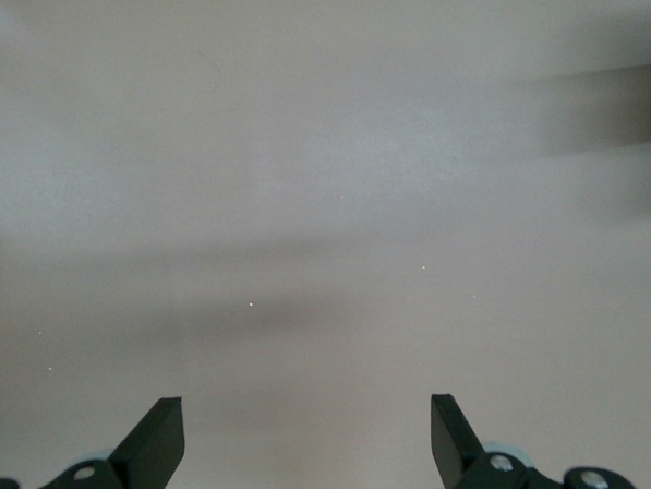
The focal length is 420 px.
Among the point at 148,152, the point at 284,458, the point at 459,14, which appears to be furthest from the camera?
the point at 284,458

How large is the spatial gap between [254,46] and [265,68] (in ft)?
0.100

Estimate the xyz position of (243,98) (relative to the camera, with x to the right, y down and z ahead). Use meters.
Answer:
(-0.107, -0.190, 0.556)

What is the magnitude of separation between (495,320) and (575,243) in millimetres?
148

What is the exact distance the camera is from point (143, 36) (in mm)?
551

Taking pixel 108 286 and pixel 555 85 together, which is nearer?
pixel 555 85

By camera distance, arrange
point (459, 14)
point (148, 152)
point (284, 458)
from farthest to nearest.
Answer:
1. point (284, 458)
2. point (148, 152)
3. point (459, 14)

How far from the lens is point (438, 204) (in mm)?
562

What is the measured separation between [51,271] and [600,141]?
76.8cm

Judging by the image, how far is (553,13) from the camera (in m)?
0.523

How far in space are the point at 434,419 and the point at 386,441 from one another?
1.653 feet

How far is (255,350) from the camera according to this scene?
23.70 inches

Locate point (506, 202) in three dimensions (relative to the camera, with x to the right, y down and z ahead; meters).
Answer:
(0.242, -0.056, 0.557)

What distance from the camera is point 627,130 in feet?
1.761

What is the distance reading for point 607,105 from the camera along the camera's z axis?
0.534m

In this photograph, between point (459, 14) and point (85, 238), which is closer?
point (459, 14)

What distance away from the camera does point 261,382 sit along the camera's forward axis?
60.8cm

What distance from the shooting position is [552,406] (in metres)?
0.593

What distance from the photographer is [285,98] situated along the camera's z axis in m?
0.553

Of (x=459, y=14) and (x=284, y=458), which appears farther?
(x=284, y=458)

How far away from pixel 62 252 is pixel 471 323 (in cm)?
58.1

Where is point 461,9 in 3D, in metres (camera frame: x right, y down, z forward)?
(0.172, -0.297, 0.528)

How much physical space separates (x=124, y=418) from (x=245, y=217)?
1.162 feet
